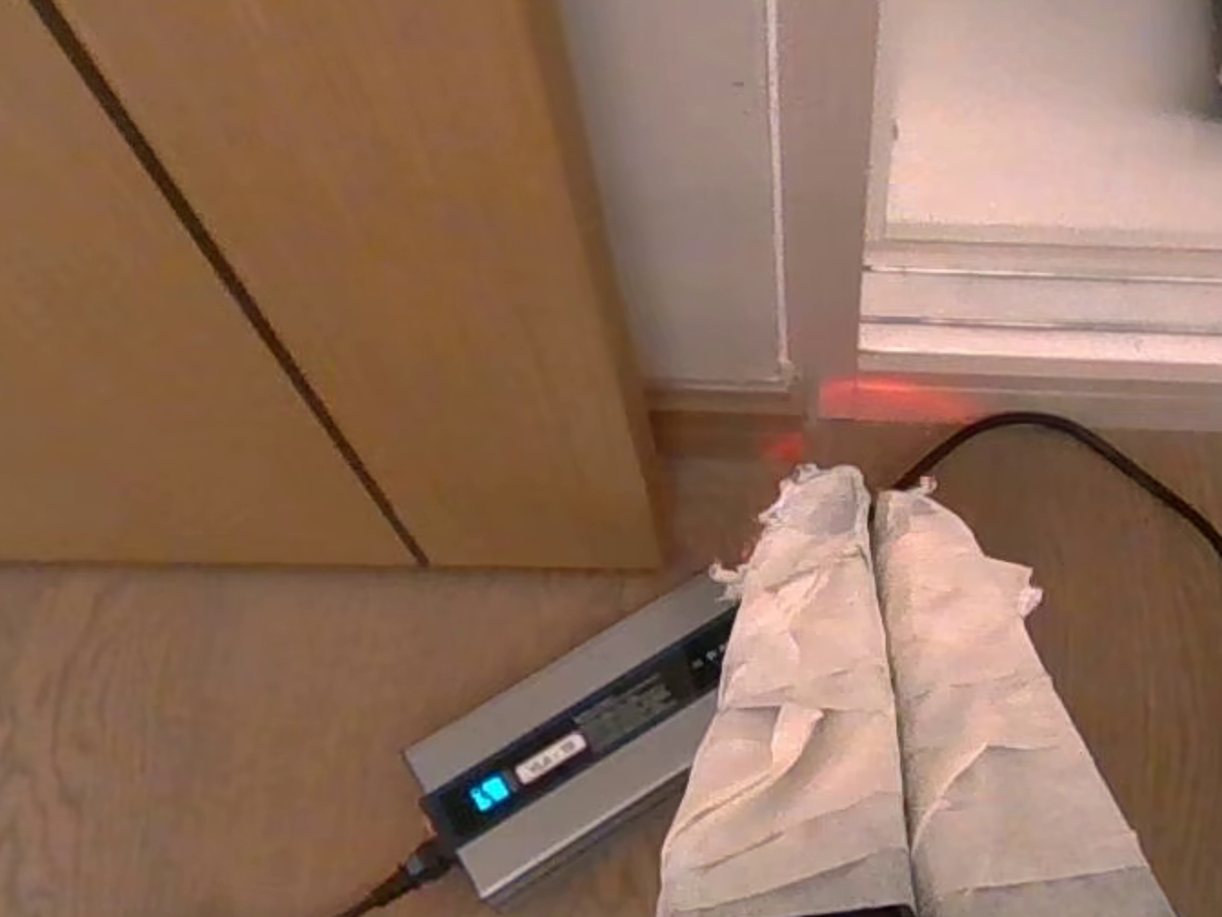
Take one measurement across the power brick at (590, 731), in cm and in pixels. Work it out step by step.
Physical size ≈ 10.0 cm
Edge pixels: (550, 665), (635, 805)
Size in the image = sqrt((635 - 550)^2 + (805 - 665)^2) = 164 px
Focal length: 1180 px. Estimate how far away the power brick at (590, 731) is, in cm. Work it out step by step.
Distance from the camera = focal length * physical size / size in the image = 1180 * 10.0 / 164 = 72.0 cm
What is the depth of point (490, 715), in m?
0.707
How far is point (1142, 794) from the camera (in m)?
0.724
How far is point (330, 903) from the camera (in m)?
0.718
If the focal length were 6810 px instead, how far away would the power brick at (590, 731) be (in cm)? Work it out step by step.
Distance from the camera = focal length * physical size / size in the image = 6810 * 10.0 / 164 = 415.2 cm
